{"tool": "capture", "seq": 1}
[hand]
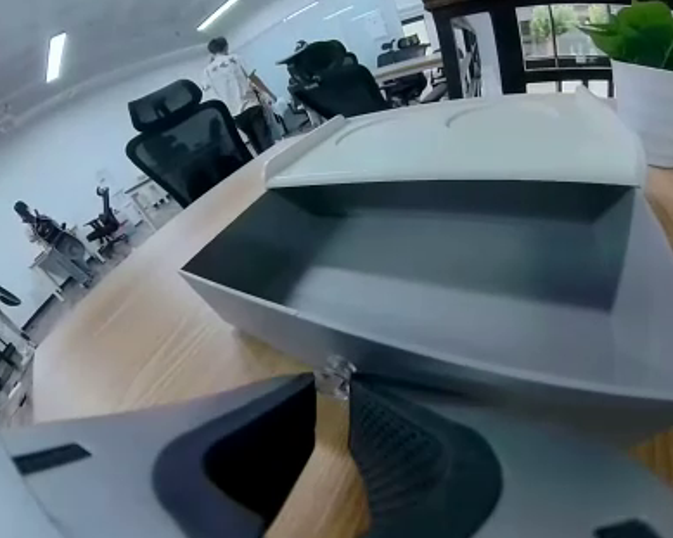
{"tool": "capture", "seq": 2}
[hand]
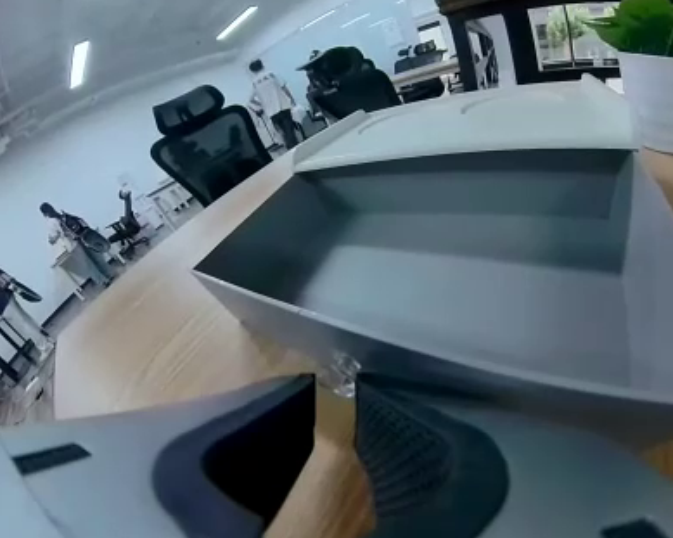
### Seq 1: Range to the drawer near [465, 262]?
16.3 cm from the camera.

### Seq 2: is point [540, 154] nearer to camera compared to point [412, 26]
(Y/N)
Y

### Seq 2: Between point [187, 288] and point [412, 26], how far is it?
My estimate is 505.8 cm.

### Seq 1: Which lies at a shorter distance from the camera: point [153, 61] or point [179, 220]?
That would be point [179, 220].

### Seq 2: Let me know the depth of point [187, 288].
Somewhere near 28.4 cm.

